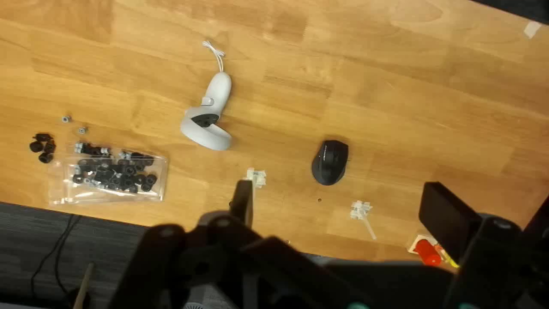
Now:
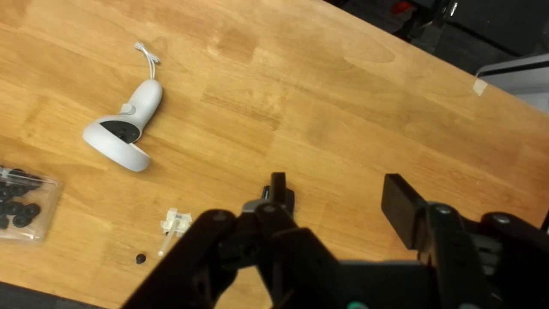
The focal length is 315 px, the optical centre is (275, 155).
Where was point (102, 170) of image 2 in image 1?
[194, 146]
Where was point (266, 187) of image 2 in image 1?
[322, 145]
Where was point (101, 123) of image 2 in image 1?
[191, 118]
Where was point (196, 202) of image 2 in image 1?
[268, 161]
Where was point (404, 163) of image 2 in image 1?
[446, 112]
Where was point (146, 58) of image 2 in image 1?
[213, 53]
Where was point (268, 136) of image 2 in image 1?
[322, 104]
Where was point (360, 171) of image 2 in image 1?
[405, 123]
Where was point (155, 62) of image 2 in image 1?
[221, 55]
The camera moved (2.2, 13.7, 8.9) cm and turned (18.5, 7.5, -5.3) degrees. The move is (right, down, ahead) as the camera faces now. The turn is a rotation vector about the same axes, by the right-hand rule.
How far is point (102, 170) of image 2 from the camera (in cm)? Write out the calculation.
In image 1: (194, 146)
Lens distortion: small
With the camera's turn undone = (194, 146) rotated by (-18.5, -7.5, 5.3) degrees = (140, 242)
Shift in y = 242 - 170 = 72 px
Pixels from centre = 242 - 155 = 87 px
Depth = (focal length · move down - pixels from centre · move ahead) / shift = (315 · 13.7 - 87 · 8.9) / 72 = (4315.5 - 774.3) / 72 = 3541.2 / 72 = 49.2 cm
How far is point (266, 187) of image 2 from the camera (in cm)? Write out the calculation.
In image 1: (322, 145)
Lens distortion: small
With the camera's turn undone = (322, 145) rotated by (-18.5, -7.5, 5.3) degrees = (277, 252)
Shift in y = 252 - 187 = 65 px
Pixels from centre = 252 - 155 = 97 px
Depth = (focal length · move down - pixels from centre · move ahead) / shift = (315 · 13.7 - 97 · 8.9) / 65 = (4315.5 - 863.3) / 65 = 3452.2 / 65 = 53.1 cm
